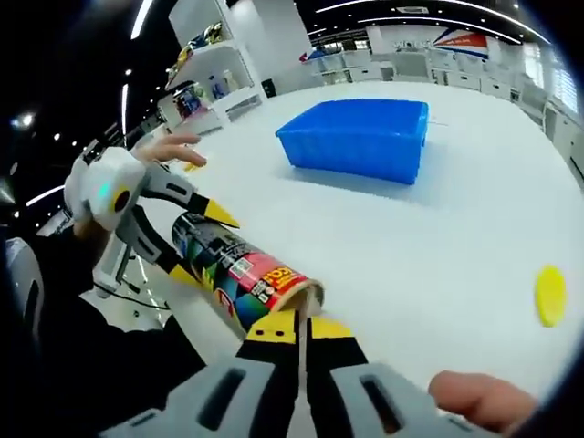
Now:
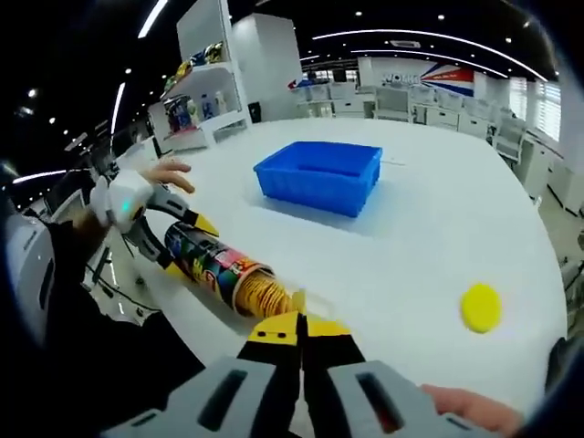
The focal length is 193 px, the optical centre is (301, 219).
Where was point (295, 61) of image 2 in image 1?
[303, 35]
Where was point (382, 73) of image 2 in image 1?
[393, 41]
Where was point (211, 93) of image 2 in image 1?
[218, 73]
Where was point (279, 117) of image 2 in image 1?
[296, 88]
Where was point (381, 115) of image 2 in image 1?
[402, 80]
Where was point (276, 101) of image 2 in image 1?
[290, 74]
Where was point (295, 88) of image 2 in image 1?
[306, 60]
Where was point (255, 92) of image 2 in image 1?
[266, 69]
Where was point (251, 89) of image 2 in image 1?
[260, 67]
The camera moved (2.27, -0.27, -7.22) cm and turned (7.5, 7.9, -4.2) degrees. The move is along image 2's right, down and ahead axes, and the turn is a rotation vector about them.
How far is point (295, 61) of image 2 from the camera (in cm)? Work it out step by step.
Match in image 1: (303, 35)
Lens distortion: too large to triangulate
Depth ~ 263.9 cm
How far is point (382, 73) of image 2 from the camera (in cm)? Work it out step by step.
Match in image 1: (393, 41)
Lens distortion: too large to triangulate
Depth ~ 574.7 cm
